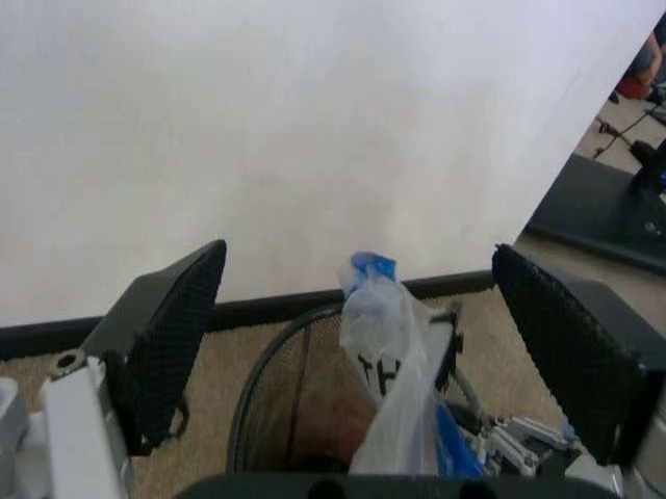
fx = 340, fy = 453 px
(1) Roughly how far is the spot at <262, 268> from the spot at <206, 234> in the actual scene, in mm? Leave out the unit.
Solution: 107
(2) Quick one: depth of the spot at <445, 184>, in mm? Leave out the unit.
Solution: 584
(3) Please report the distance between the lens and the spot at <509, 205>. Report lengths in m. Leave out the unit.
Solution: 0.685
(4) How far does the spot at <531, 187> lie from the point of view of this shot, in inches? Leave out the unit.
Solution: 26.6
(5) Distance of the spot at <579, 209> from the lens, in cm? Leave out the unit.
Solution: 105.3
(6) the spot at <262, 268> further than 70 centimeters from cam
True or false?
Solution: false
